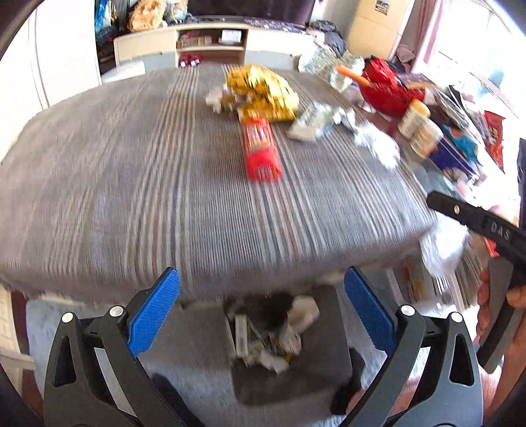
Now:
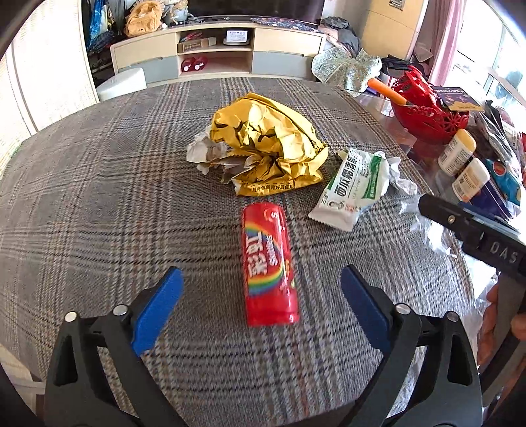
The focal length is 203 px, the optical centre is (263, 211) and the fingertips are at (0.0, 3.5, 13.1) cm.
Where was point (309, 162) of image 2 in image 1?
[285, 99]
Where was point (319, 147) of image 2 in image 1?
[291, 92]
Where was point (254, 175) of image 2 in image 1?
[252, 106]
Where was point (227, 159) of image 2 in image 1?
[235, 98]
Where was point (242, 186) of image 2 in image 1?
[243, 113]
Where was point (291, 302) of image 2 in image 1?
[277, 162]
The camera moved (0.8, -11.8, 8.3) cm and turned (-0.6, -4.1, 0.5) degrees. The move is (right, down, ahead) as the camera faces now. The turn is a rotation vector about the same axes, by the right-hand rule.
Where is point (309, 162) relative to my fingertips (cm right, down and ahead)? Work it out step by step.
In image 1: (285, 99)
Lens distortion: too large to triangulate
Depth by eye: about 15.7 cm
Right of the camera: about 3.7 cm
Down from the camera: about -3.9 cm
Offset = (right, down, depth) - fingertips = (3.7, -3.9, 15.7) - (0.0, 3.5, 13.1) = (3.7, -7.4, 2.6) cm
Is that point where the fingertips would close? no
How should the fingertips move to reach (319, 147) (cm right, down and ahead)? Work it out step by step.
In image 1: (291, 92)
Lens distortion: too large to triangulate
Depth by eye: about 17.0 cm
Right of the camera: about 4.9 cm
Down from the camera: about -5.7 cm
Offset = (right, down, depth) - fingertips = (4.9, -5.7, 17.0) - (0.0, 3.5, 13.1) = (4.9, -9.2, 3.9) cm
Is that point where the fingertips would close? no
